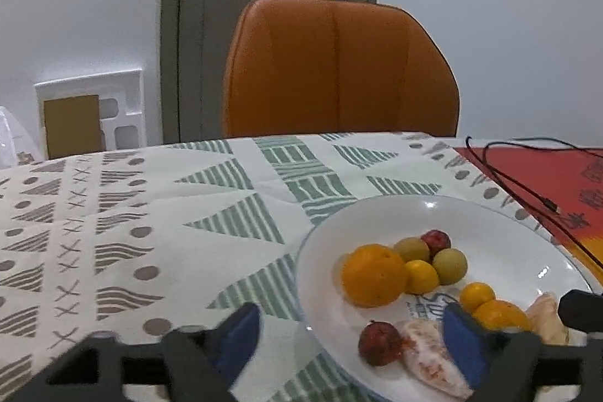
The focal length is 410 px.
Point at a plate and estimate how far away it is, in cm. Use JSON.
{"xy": [325, 237], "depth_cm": 27.8}
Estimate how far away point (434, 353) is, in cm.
21.5
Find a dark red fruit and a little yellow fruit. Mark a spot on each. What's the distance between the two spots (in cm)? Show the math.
Dark red fruit: at (380, 342), depth ≈ 22.2 cm
Little yellow fruit: at (421, 276), depth ≈ 27.7 cm
Difference across the image ≈ 4.3 cm
Depth difference = 27.7 − 22.2 = 5.5 cm
Straight-line distance = √(difference across the image² + depth difference²) = √(4.3² + 5.5²) = 7.0 cm
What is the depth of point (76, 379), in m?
0.072
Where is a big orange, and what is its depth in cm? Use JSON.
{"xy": [374, 275], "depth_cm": 25.4}
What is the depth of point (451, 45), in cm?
125.1
